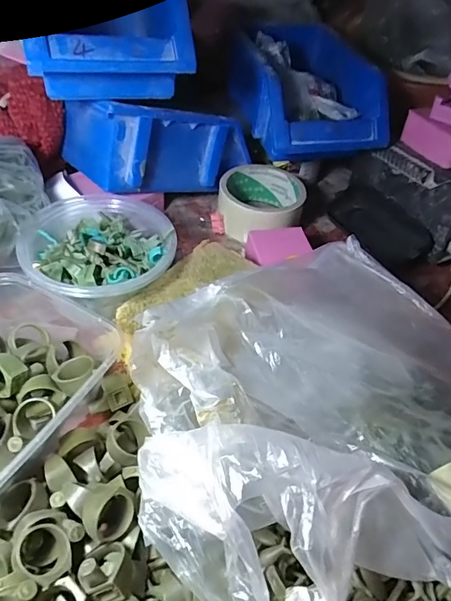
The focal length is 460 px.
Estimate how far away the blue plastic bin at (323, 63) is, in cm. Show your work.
Opposite edges: (228, 92), (387, 92)
True span ≈ 16.8 cm
Span in the image = 387 - 228 = 159 px
Distance from the camera = focal length · true span / span in the image = 460 · 16.8 / 159 = 48.6 cm
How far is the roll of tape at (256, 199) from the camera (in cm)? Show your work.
Opposite edges: (217, 200), (306, 200)
True span ≈ 9.1 cm
Span in the image = 306 - 217 = 89 px
Distance from the camera = focal length · true span / span in the image = 460 · 9.1 / 89 = 47.0 cm
